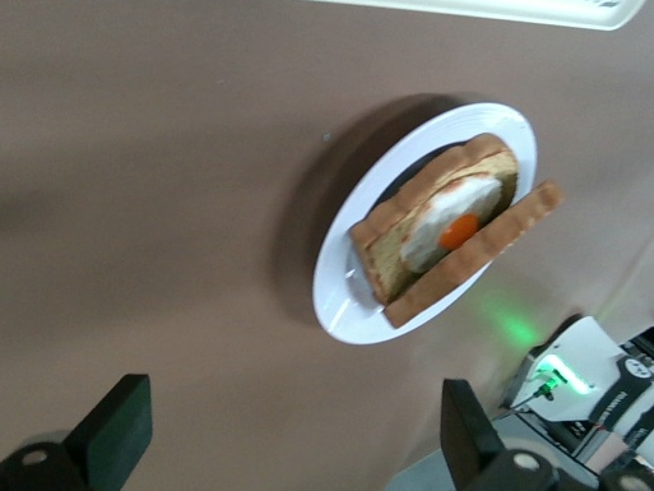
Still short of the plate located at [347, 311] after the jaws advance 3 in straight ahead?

Yes.

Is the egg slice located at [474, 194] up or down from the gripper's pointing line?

up

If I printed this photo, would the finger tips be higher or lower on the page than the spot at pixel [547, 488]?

Higher.

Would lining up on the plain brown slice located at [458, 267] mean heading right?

Yes.

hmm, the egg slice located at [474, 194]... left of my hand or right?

right

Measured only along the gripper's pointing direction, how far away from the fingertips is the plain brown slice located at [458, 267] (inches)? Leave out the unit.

6.0

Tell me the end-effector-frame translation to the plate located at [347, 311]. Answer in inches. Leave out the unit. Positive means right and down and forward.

[1.0, 1.1, 8.5]

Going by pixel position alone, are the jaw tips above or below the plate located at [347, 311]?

Below.

